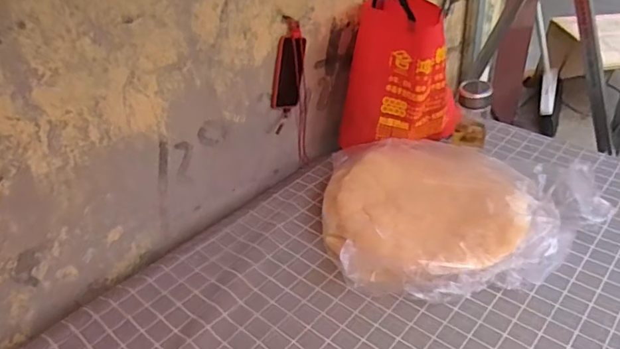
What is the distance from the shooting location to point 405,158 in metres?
1.04

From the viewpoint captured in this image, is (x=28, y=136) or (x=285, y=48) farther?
(x=285, y=48)

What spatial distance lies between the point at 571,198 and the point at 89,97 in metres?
0.88

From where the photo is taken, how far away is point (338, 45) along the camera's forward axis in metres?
1.21

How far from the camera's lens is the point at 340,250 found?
85.8 cm

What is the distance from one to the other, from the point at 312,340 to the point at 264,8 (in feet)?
2.11

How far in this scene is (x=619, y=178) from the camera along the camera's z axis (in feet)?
3.47

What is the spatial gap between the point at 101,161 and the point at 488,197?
27.25 inches

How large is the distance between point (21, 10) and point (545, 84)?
2001 millimetres

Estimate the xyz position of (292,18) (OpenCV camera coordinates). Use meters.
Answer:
(-0.037, -0.326, 1.066)

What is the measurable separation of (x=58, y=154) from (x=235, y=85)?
365 millimetres

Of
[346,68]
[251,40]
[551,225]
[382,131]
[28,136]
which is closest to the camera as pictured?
[28,136]

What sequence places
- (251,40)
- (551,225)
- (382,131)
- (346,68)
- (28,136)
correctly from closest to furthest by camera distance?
(28,136), (551,225), (251,40), (382,131), (346,68)

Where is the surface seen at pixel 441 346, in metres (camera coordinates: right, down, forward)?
(0.191, 0.249, 0.740)

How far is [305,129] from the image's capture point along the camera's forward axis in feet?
3.98

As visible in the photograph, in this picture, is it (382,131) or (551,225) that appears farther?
(382,131)

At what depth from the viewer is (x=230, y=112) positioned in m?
1.04

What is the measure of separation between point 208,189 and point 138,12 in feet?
1.23

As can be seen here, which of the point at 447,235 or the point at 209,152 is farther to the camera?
the point at 209,152

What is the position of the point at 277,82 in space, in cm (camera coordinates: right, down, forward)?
(-7.1, -19.9, 110.1)

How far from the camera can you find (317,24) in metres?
1.14

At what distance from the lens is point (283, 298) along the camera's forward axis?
822mm

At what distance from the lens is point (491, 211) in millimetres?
919
